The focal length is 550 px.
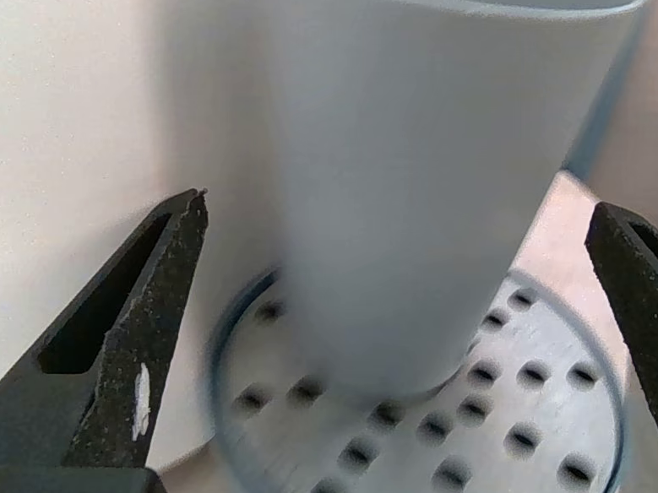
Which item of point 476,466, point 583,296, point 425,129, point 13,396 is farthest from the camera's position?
point 583,296

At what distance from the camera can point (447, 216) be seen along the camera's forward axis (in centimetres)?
12.8

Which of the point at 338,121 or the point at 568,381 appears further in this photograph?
the point at 568,381

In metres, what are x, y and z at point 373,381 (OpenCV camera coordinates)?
(0.014, 0.043, 0.175)

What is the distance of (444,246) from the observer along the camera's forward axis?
13.5 centimetres

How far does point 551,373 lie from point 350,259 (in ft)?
0.26

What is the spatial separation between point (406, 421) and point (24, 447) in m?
0.12

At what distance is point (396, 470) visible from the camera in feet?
0.50

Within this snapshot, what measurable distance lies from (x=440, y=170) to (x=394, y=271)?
3.4cm

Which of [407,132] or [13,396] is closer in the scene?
[13,396]

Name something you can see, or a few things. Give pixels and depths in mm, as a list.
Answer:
- round perforated drip tray (548, 446): 153 mm
- grey-blue cup (430, 158): 116 mm

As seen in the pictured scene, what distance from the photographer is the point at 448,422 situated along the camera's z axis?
16.4 cm

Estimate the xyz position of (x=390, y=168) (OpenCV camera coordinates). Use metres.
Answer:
(0.014, -0.017, 0.120)

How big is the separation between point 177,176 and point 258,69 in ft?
0.11

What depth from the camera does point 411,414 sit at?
16.9 centimetres

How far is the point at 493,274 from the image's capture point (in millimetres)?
152

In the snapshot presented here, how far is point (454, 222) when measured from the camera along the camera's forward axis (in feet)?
0.42

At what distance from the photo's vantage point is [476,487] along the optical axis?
14.6 cm
